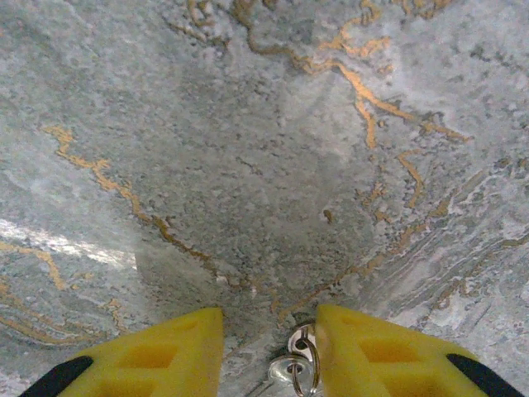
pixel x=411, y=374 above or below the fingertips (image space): below
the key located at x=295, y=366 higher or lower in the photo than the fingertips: lower
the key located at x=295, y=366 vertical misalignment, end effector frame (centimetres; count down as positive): 1.9
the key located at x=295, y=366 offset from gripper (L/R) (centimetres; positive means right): 0.8
